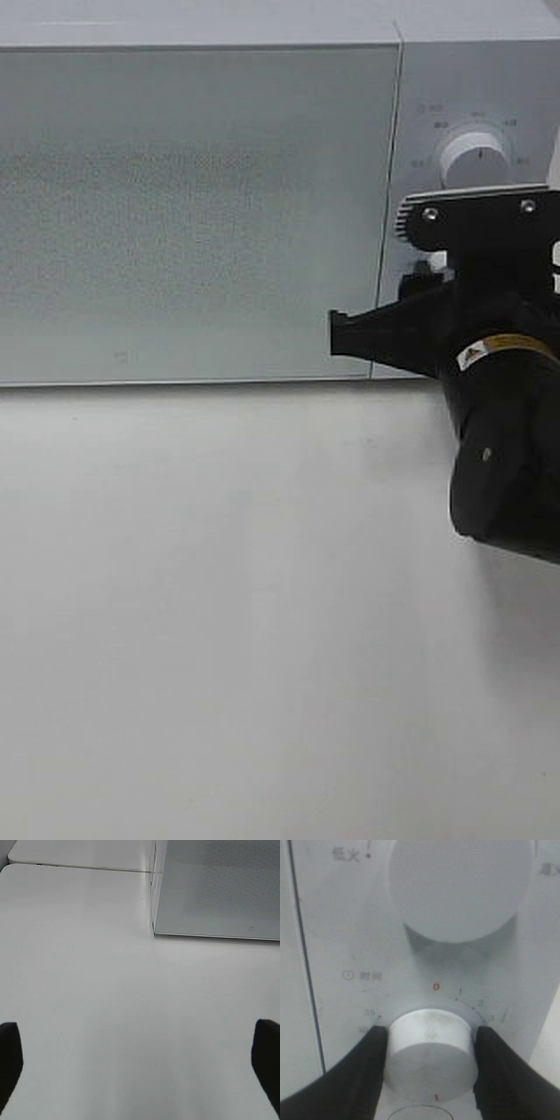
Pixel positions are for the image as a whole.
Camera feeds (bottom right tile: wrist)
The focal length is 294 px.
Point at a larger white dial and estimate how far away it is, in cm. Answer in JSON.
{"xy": [459, 882], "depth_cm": 7.5}
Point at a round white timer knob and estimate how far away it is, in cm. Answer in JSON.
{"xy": [429, 1053], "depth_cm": 10.6}
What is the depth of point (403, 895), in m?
0.077
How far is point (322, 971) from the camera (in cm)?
10.7
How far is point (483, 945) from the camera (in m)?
0.103
